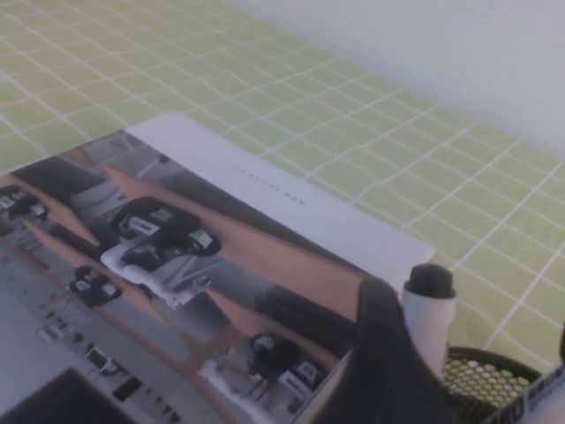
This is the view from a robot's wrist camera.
Point (86,267) or the black cap at (432,280), which one's closer? Answer: The black cap at (432,280).
Between point (563,296) and point (73,179), which is nearer the lens? Answer: Point (563,296).
From the camera, how far is point (398,91)? (Unit: centimetres) Roughly is fine. Answer: 64 centimetres.
Check whether the distance from the camera to point (202,257) exceeds 10 centimetres. Return a boolean. Answer: True
Range to point (508,389)? (Unit: centimetres) Roughly is fine. Answer: 20 centimetres.
Give me the depth of point (35,123). (Unit: centimetres) Roughly is fine. Answer: 46 centimetres.
